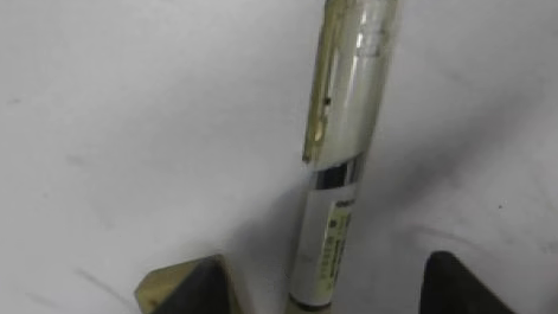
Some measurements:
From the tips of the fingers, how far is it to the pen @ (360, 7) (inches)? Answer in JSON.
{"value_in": 2.5}
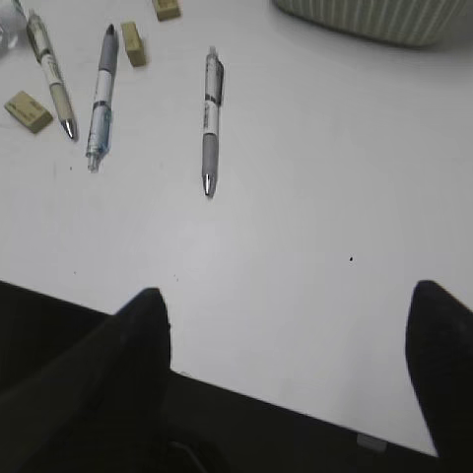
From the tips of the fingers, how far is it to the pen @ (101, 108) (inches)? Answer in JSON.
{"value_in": 13.9}
